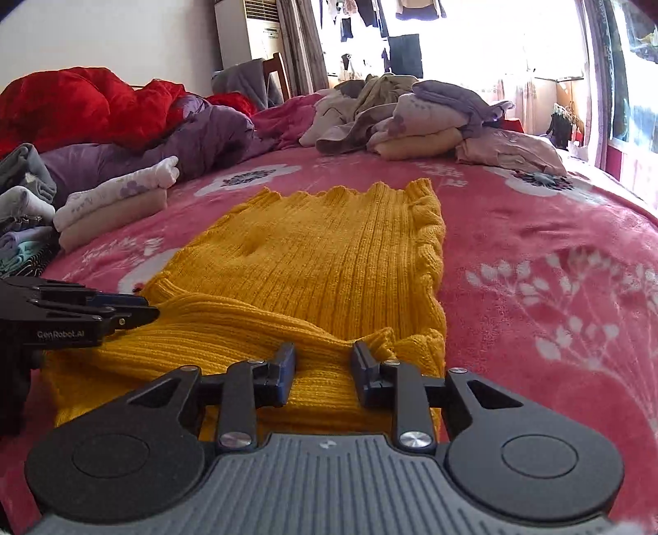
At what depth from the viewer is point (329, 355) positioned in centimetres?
13.6

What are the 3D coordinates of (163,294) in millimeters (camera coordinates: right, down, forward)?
(-127, 12, 217)

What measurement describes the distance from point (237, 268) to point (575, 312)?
266 mm

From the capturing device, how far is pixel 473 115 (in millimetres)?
479

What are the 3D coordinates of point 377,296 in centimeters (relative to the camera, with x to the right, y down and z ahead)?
(3.2, 1.1, 19.0)

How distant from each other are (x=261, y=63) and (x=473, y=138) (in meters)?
1.174

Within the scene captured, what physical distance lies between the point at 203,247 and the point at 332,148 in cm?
50.8

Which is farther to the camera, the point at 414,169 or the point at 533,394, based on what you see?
the point at 414,169

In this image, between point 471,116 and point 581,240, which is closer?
point 581,240

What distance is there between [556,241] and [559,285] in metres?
0.072

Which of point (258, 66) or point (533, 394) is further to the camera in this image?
point (258, 66)

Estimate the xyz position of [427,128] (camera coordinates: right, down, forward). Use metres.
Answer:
(0.198, -0.294, 0.524)

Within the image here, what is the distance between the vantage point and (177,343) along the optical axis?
151mm

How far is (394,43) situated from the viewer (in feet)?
7.539

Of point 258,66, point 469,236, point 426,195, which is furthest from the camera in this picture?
point 258,66

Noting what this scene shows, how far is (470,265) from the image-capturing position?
22.2 cm

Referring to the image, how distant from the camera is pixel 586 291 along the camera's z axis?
0.165m

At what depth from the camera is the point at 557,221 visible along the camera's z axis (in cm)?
25.8

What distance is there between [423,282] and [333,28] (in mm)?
2897

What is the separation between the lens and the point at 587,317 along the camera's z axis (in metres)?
0.146

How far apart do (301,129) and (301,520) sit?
109.4cm

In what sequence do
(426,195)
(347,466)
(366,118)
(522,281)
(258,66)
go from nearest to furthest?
(347,466) → (522,281) → (426,195) → (366,118) → (258,66)

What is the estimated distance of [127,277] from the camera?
1.020ft
